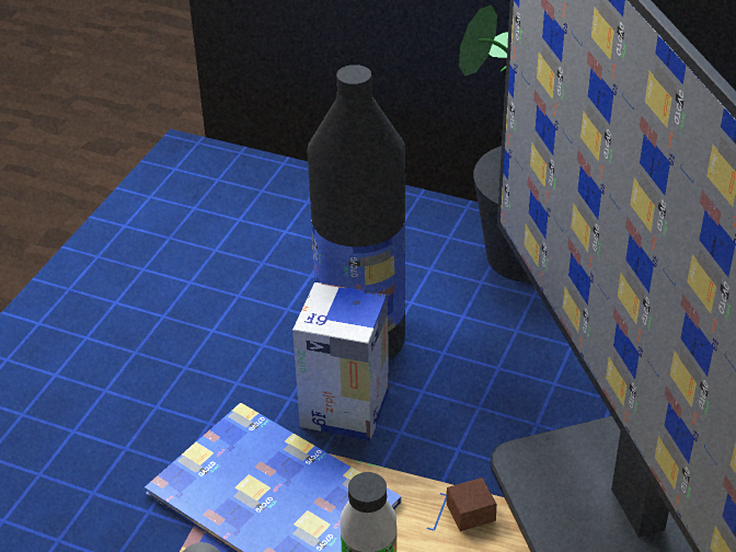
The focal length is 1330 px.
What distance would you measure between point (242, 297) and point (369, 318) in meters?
0.253

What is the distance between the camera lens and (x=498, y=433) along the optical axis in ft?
4.086

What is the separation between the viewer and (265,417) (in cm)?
125.2

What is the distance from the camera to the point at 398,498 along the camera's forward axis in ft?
3.857

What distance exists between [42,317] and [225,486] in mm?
317

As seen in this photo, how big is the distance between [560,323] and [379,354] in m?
0.165

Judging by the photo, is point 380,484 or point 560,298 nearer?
point 380,484

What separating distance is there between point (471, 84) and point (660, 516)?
0.599 m

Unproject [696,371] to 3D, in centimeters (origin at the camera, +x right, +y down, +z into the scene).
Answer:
(23.1, 6.7, 93.9)

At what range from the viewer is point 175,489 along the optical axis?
118.8cm

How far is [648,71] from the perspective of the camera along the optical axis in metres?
0.914

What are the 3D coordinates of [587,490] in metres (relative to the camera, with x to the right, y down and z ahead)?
(0.194, 0.189, 1.179)

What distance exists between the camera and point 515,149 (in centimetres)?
121.0

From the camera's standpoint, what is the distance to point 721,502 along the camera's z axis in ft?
3.092

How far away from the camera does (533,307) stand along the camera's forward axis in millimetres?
1376

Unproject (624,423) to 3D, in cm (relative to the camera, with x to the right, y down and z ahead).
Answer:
(21.0, 12.0, 108.8)

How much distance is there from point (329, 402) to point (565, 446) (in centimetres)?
22.0

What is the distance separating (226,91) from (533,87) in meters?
0.647

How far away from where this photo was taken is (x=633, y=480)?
3.683ft
